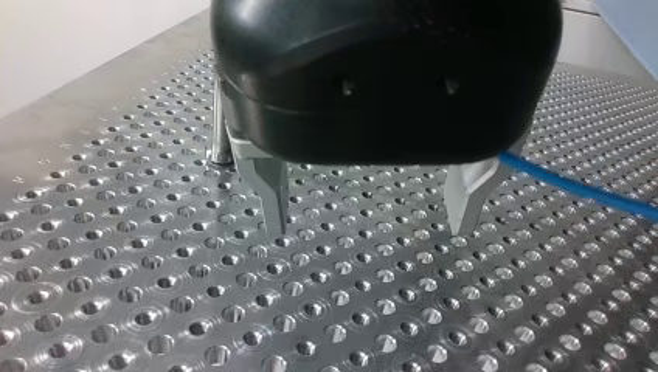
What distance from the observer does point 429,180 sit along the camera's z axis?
0.31 metres

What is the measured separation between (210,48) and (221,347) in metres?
0.37

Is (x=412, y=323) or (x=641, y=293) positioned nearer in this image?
(x=412, y=323)

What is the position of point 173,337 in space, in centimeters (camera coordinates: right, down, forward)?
(-5.8, 4.9, 17.0)

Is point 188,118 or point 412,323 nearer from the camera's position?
point 412,323

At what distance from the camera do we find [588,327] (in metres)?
0.21

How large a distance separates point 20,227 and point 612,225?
323 mm

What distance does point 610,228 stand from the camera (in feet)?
0.96

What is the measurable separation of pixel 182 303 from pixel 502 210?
0.644ft

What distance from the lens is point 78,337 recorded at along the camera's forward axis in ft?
0.54

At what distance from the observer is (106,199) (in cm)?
23.6

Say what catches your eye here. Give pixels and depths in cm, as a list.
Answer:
- desk [155,309]: 18.0 cm

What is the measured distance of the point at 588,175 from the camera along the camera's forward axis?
14.03 inches

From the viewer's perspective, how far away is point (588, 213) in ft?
1.00

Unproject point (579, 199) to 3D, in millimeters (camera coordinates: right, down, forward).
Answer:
(166, -1, 321)

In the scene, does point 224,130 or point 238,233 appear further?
point 224,130

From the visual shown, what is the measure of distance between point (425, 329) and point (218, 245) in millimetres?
101

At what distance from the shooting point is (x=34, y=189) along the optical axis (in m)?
0.23
